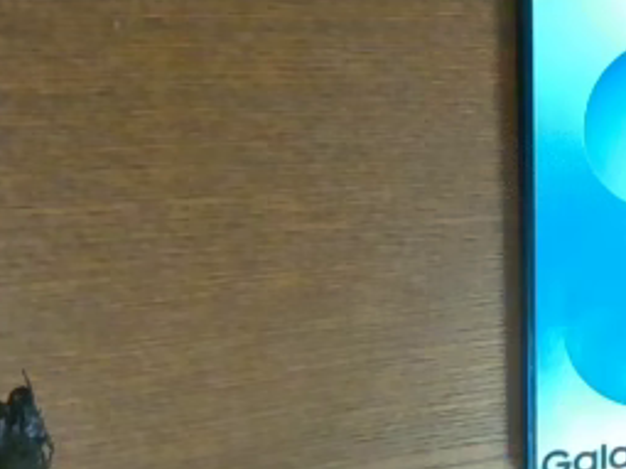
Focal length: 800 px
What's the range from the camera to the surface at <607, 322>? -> 21.1 centimetres
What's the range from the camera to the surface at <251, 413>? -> 21.9 centimetres
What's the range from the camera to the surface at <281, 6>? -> 19.4 centimetres
